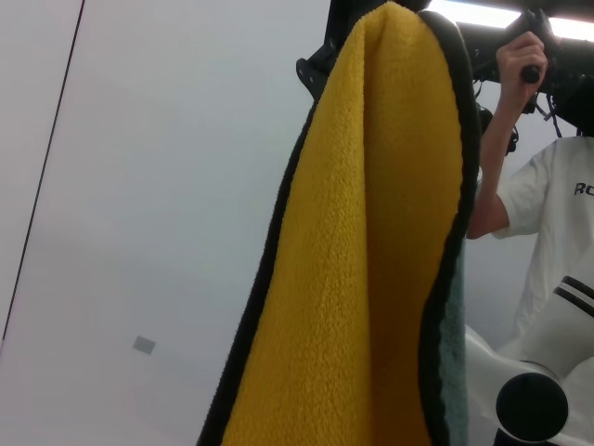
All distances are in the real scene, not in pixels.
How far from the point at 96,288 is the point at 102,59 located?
1.098 ft

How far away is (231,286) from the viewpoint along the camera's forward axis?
870 mm

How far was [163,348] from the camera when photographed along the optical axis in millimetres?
839

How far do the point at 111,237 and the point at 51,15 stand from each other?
0.326 m

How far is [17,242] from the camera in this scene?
2.582 ft

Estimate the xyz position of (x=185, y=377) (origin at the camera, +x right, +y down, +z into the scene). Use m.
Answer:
(-0.157, 0.226, 0.844)

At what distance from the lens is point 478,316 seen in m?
1.403

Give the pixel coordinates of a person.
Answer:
(548, 205)

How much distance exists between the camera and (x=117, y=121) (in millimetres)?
839

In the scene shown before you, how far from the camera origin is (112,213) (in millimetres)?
831

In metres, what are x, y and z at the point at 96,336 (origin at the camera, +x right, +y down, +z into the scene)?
(-0.277, 0.159, 0.816)

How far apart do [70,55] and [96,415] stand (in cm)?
51.7

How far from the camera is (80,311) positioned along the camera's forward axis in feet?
2.661

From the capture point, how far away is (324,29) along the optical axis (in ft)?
3.061

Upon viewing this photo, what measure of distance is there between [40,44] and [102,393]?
50.2 centimetres
